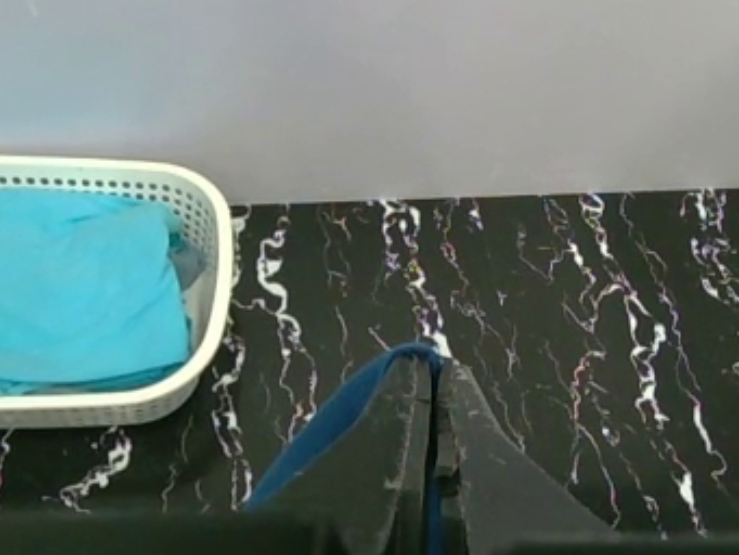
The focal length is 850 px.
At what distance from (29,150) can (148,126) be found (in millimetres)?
107

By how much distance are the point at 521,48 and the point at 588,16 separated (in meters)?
0.064

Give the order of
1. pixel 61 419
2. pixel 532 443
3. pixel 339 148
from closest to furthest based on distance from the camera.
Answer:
pixel 532 443
pixel 61 419
pixel 339 148

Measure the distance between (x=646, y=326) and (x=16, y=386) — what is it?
55.8cm

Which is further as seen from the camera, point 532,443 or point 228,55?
point 228,55

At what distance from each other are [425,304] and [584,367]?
16.0cm

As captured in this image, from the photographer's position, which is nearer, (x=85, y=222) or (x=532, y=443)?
(x=532, y=443)

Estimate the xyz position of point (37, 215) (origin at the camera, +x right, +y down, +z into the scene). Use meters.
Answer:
(-0.283, -0.053, 0.754)

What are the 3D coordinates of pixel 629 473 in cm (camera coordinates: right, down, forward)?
(22.6, 17.1, 71.8)

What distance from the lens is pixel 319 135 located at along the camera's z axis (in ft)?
2.610

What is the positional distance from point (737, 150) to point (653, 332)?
241 millimetres

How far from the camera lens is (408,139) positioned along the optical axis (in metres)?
0.815

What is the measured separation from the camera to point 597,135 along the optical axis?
840 millimetres

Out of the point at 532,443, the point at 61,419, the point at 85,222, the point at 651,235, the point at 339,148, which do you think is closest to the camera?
the point at 532,443

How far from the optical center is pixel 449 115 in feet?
2.604

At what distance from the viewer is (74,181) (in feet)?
2.532

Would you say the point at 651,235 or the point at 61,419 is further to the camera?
the point at 651,235

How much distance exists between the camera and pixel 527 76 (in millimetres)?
765

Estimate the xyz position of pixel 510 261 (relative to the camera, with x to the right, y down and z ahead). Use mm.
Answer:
(143, -17, 847)

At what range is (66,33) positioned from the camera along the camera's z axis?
67.3 cm

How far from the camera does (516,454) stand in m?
0.099

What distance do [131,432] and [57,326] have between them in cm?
10.4

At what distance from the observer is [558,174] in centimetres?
88.1
